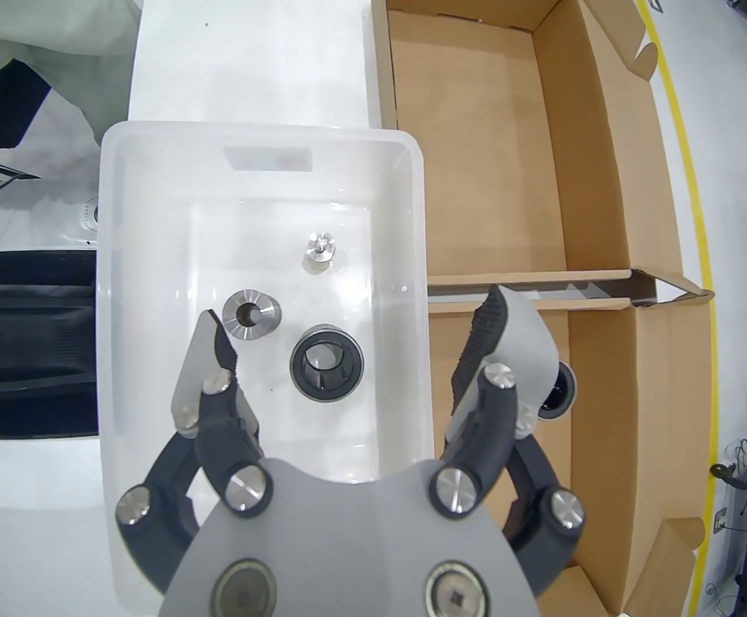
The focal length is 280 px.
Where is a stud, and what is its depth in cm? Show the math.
Position in the image: (319, 245)
Opposite edges: (316, 262), (326, 232)
Size in pixels = √((326 - 316)² + (262 - 232)²) = 32 px
True size ≈ 2.5 cm
Distance = focal length × true size / size in pixels = 280 × 2.5 / 32 = 21.9 cm
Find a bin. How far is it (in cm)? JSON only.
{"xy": [264, 131], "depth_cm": 17.5}
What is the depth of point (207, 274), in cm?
25.0
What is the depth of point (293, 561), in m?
0.048
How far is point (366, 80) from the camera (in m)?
0.285
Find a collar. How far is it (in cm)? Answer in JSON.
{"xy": [251, 312], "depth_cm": 21.6}
